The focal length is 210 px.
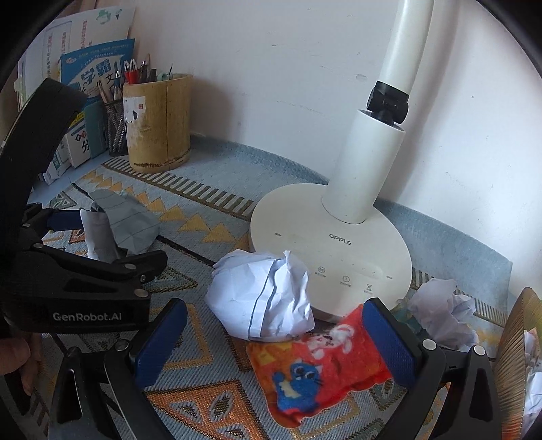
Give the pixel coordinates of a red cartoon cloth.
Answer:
[314,369]

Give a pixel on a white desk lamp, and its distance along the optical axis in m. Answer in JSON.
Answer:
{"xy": [332, 243], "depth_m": 0.169}

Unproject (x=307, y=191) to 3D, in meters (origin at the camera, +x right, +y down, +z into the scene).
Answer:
(0.036, -0.044, 0.216)

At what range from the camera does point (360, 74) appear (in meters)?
0.161

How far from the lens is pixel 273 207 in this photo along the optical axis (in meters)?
0.190

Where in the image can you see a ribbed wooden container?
(518, 355)

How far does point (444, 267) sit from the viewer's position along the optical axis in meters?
0.194

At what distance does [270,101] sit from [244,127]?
54mm

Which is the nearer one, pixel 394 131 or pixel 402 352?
pixel 402 352

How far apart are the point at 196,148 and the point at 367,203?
25.7 centimetres

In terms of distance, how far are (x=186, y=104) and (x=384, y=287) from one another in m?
0.286

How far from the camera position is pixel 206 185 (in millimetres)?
230

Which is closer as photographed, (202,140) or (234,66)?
(234,66)

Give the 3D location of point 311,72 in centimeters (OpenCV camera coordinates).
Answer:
(4.4, -18.0, 18.0)

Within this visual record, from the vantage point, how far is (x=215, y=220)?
0.644 ft

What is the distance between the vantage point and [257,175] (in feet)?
0.846

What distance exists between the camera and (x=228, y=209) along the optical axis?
209 millimetres

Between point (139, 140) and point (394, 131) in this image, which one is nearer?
point (394, 131)

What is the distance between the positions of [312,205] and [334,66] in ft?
0.530

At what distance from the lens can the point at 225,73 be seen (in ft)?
0.694
